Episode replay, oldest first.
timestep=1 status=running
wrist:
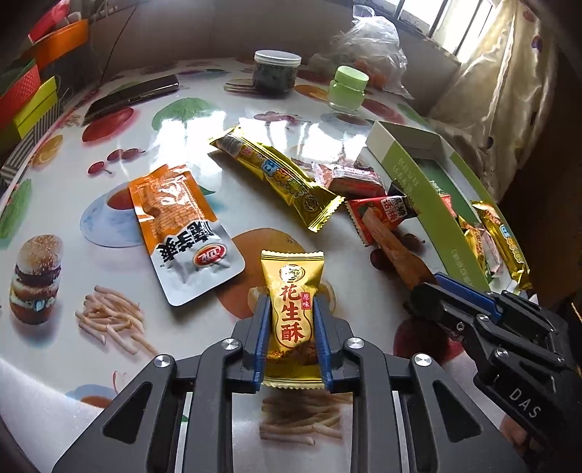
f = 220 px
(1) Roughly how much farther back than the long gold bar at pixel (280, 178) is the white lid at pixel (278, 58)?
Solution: 3 inches
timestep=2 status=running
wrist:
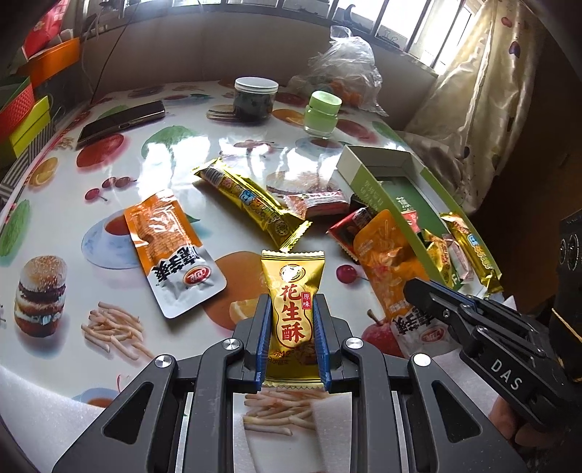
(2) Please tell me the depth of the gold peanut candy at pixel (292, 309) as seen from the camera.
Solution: 4 inches
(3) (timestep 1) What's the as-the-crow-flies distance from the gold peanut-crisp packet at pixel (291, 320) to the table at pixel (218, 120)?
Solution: 9 inches
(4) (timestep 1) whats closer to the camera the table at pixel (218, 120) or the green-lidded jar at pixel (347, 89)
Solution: the table
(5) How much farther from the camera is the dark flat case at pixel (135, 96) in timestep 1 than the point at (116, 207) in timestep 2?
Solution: 2 inches
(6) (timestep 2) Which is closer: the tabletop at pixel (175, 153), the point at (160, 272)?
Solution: the point at (160, 272)
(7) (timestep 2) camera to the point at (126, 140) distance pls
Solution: 9 inches
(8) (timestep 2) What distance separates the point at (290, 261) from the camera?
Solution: 5 inches
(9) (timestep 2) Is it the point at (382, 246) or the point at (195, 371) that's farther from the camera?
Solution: the point at (382, 246)
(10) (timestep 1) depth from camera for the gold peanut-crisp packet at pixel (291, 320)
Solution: 4 inches
